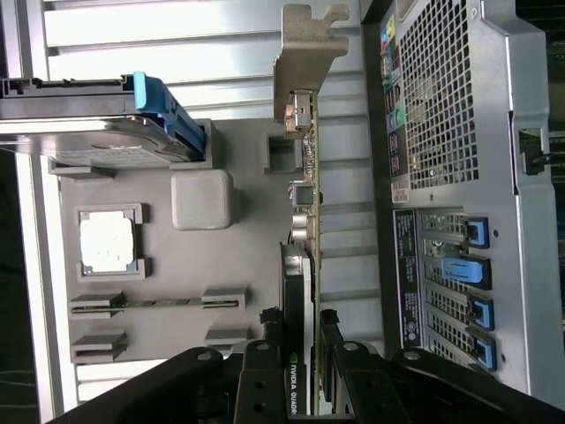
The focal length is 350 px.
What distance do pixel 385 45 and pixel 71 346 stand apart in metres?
0.36

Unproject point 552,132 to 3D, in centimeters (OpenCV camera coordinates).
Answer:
(23.3, -7.3, 29.6)

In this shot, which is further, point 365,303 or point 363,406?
point 365,303

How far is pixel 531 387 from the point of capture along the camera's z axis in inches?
5.84

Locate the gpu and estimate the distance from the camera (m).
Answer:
[301,268], 0.143 m

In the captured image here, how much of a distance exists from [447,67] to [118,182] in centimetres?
26.7

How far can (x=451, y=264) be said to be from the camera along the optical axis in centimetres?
18.9

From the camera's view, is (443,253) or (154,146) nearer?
(154,146)

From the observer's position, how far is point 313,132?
151 millimetres

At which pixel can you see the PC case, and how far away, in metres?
[458,106], 0.188 metres

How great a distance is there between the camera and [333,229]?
31.5 centimetres

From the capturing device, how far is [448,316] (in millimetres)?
254

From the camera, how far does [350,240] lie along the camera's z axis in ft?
1.03

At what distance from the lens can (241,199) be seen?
1.010ft

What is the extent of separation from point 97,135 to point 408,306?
0.27 metres

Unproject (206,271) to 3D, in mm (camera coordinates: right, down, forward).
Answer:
(-67, 49, 308)

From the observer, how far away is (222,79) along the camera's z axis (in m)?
0.31

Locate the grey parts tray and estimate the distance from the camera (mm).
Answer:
[176,265], 307 mm

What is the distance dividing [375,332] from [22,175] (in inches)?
13.71

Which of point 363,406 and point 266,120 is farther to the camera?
point 266,120
